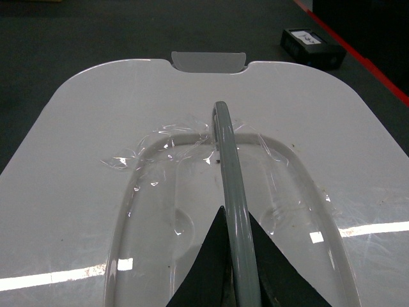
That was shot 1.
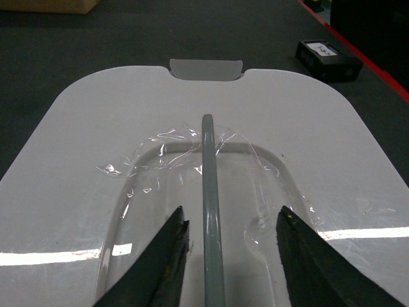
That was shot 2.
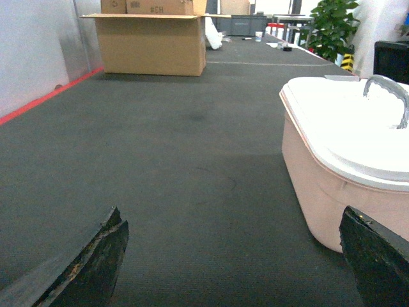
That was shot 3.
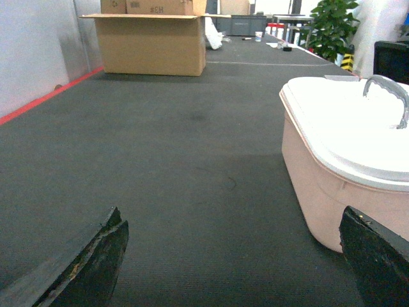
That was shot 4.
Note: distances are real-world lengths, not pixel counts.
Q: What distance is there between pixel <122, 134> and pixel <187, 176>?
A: 26 centimetres
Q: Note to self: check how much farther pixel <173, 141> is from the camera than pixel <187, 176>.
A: 13 centimetres
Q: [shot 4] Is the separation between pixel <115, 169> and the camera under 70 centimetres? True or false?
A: true
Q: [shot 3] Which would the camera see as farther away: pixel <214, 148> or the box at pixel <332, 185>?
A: pixel <214, 148>
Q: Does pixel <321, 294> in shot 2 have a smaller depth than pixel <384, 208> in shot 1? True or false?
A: true
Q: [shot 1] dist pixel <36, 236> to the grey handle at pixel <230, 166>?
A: 9 centimetres
